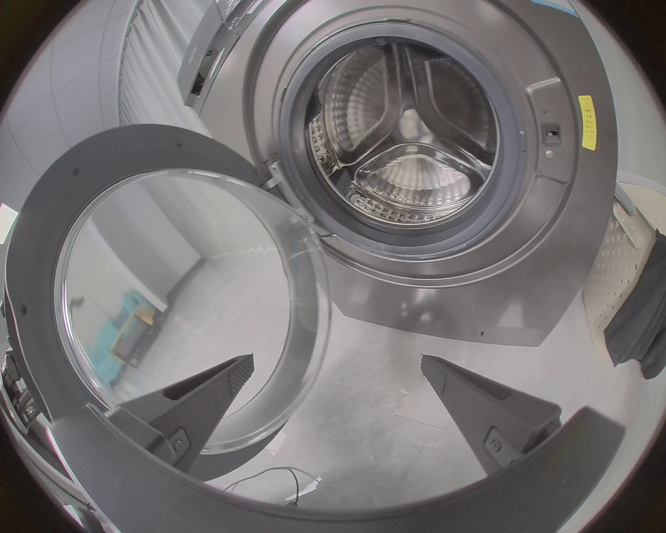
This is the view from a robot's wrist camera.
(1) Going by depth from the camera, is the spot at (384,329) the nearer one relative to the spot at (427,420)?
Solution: no
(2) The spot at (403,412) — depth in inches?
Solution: 13.9 inches
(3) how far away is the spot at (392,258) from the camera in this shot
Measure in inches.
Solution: 12.6 inches
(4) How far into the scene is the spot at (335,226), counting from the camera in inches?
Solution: 13.5 inches
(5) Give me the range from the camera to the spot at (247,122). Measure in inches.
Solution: 9.4 inches
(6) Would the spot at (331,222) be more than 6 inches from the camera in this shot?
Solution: yes
